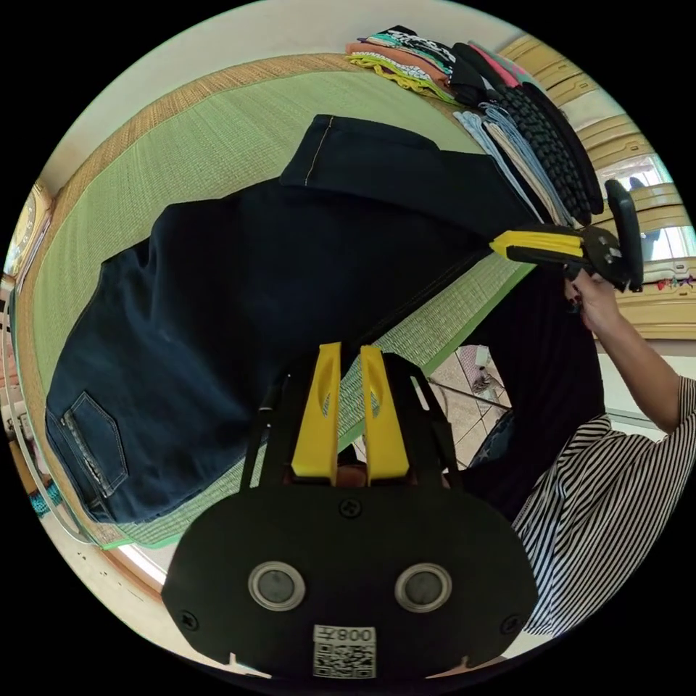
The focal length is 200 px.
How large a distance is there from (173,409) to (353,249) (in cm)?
32.4

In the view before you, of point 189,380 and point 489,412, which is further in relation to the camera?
point 489,412

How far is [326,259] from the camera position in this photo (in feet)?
0.785

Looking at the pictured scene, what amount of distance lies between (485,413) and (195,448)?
5.092 feet

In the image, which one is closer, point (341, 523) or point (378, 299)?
point (341, 523)

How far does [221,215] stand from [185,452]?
33.0cm

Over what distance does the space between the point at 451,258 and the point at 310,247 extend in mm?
207

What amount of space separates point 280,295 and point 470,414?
138.8 centimetres

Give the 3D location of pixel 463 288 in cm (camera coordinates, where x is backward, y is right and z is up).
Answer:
(-30.8, 18.9, 11.2)

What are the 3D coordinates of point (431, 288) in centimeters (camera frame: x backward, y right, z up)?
(-27.1, 11.3, 9.5)

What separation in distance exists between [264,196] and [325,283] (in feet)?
0.543

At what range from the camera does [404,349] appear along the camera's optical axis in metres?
0.285

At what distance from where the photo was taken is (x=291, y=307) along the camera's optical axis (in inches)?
9.13

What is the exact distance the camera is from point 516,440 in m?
0.342

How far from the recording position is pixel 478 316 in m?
0.318

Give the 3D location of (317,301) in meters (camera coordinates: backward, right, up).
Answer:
(-0.239, -0.043, 0.063)

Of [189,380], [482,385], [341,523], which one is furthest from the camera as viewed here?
[482,385]

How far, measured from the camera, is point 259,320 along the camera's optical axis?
0.743ft

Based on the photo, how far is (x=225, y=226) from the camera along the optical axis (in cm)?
20.9

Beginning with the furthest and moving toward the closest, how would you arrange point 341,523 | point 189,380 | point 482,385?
point 482,385 → point 189,380 → point 341,523

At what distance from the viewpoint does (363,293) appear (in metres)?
0.250

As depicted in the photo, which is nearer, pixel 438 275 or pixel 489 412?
pixel 438 275

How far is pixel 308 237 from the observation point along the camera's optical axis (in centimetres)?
23.3
